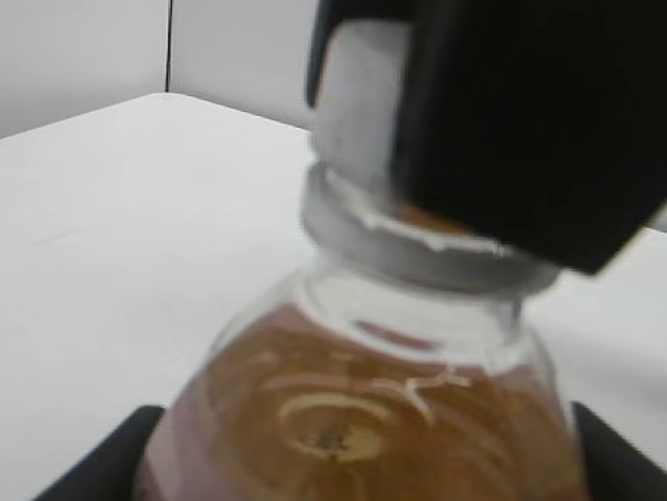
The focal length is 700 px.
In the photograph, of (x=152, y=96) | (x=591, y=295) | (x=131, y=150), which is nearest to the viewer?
(x=591, y=295)

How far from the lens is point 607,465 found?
3.72 inches

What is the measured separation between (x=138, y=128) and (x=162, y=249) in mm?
209

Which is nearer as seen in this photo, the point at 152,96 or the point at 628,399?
the point at 628,399

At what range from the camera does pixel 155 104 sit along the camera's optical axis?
663mm

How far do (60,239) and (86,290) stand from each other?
59mm

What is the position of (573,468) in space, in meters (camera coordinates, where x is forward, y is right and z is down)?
(0.102, 0.035, 0.031)

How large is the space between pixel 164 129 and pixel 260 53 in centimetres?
12.3

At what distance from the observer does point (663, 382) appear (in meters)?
0.390

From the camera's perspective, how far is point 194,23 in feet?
2.199

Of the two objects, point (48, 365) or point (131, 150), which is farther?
point (131, 150)

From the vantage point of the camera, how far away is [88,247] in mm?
412

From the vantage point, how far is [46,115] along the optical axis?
61.5 centimetres

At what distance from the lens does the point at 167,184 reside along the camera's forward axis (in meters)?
0.508

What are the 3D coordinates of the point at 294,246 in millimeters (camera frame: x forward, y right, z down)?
(458, -25, -3)

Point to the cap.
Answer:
[357,89]

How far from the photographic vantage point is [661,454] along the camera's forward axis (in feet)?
1.099
